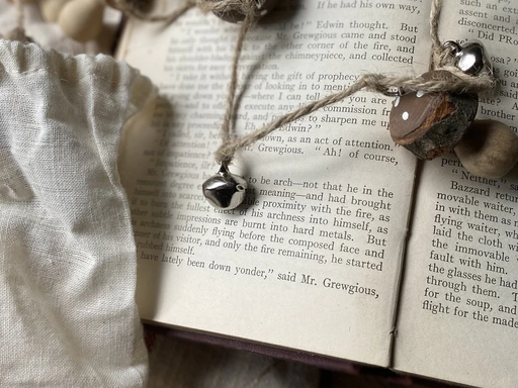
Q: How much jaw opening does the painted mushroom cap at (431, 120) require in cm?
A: roughly 2.6 cm
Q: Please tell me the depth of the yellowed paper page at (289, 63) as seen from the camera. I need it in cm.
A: Looks like 30.5 cm.
